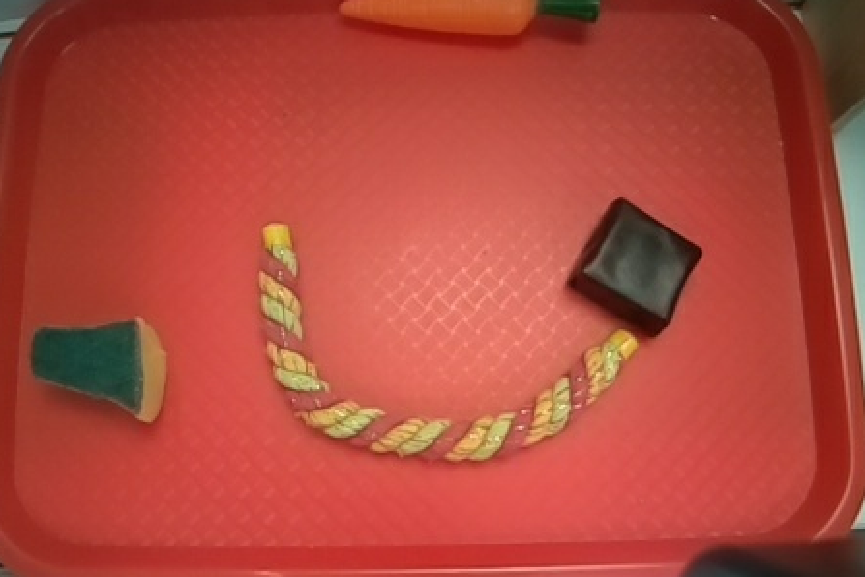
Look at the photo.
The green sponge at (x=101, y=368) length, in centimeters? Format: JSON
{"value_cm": 6}

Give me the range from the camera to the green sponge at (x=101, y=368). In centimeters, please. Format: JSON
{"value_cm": 27}

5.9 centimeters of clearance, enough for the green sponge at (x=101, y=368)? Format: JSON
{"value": true}

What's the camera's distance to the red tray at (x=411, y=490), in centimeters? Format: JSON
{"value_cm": 28}

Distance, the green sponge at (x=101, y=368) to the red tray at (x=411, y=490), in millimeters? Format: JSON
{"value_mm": 143}

